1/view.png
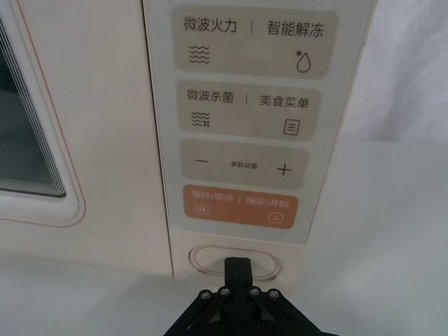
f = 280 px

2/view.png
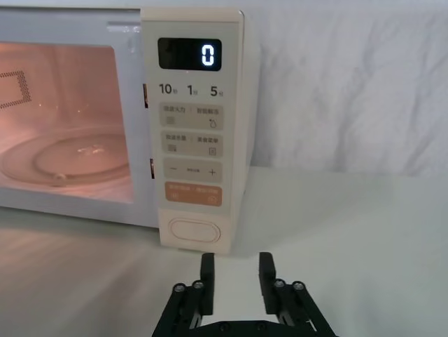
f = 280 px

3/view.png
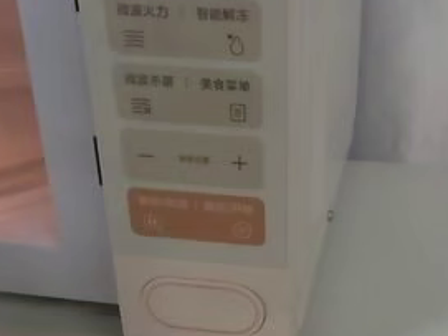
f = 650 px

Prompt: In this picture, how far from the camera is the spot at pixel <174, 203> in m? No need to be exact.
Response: The depth is 0.28 meters.

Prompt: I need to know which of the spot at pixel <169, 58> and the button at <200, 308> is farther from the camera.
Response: The button at <200, 308> is the farther one.

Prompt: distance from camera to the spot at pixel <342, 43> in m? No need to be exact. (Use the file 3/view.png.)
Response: It's 0.39 meters away.

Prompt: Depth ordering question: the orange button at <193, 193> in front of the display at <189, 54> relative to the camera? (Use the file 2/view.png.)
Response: No.

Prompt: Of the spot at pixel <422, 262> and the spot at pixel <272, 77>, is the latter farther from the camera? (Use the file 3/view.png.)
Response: No.

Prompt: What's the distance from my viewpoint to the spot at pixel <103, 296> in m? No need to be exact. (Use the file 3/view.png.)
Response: 0.34 meters.

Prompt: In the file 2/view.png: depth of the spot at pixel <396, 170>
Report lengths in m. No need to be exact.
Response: Maybe 0.59 meters.

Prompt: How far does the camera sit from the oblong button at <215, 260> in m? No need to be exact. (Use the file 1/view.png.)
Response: Estimated at 0.17 meters.

